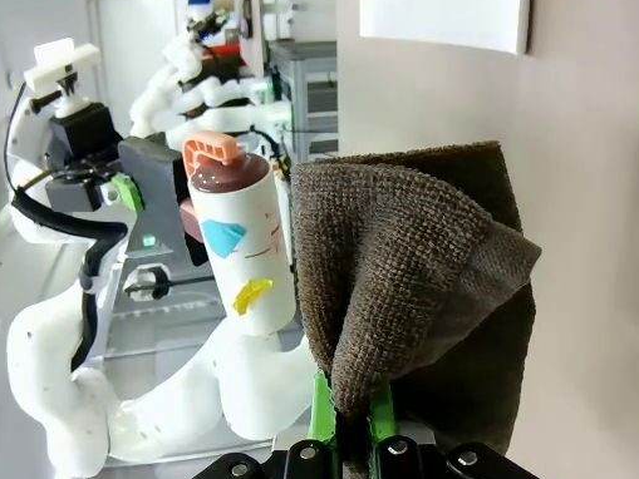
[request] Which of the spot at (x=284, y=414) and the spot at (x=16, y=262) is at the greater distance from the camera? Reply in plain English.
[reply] The farther one is the spot at (x=16, y=262).
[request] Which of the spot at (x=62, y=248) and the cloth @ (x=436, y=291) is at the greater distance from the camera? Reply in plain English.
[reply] The farther one is the spot at (x=62, y=248).
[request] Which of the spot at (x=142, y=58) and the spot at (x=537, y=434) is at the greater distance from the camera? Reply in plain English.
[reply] The farther one is the spot at (x=142, y=58).
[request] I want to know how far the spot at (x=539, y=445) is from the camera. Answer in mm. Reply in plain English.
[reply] I'd say 303 mm.
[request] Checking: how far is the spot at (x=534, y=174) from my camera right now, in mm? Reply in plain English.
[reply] 286 mm.
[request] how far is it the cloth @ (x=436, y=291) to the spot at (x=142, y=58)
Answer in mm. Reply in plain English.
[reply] That's roughly 5736 mm.
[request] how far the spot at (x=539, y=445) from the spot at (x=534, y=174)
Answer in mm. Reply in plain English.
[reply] Roughly 207 mm.
